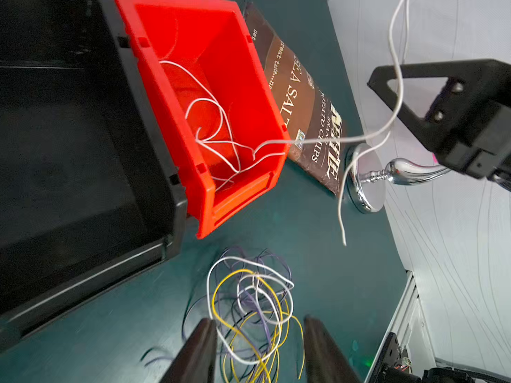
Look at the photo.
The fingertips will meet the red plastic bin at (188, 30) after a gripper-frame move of 0.066 m to the left, 0.120 m up and 0.198 m forward.
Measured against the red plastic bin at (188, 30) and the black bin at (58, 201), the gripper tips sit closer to the black bin.
